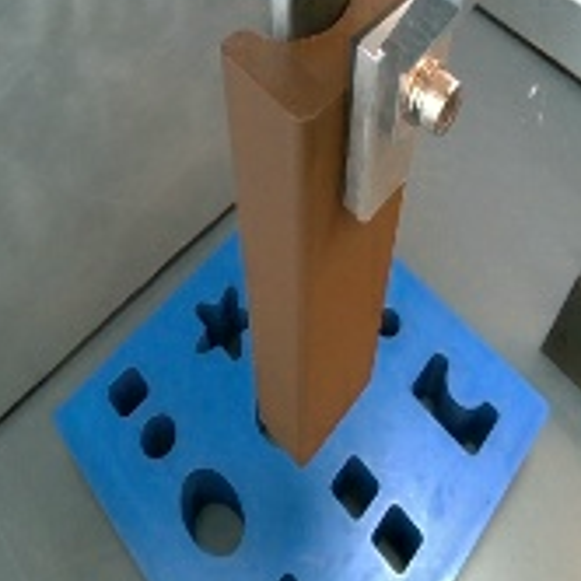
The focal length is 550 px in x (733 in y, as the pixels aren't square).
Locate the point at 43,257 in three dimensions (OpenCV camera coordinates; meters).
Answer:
(-0.170, -0.018, 0.380)

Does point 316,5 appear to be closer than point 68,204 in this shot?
Yes

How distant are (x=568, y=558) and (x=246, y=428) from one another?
0.221 meters

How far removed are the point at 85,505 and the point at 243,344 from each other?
13.8cm

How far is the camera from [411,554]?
1.126ft

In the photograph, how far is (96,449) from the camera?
1.138ft

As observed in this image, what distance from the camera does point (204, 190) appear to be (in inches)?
18.27

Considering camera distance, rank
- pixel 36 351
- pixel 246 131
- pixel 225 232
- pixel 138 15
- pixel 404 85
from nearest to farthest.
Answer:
1. pixel 404 85
2. pixel 246 131
3. pixel 138 15
4. pixel 36 351
5. pixel 225 232

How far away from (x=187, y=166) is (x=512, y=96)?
334 mm

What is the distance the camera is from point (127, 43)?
350mm

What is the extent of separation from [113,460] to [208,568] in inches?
3.12

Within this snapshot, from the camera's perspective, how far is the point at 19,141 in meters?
0.328

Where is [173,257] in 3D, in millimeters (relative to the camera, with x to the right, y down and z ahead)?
(-100, -22, 471)

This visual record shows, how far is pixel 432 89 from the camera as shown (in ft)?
0.374

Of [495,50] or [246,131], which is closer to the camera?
[246,131]

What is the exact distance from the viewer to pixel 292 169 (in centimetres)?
13.2

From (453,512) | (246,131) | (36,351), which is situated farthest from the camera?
(36,351)

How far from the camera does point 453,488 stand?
331 mm

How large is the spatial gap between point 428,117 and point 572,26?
52.9cm

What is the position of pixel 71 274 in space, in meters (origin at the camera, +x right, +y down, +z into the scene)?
(-0.160, -0.009, 0.404)

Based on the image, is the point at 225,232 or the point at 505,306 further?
the point at 225,232

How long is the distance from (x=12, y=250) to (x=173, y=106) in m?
0.133

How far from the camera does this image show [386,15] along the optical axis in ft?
0.446
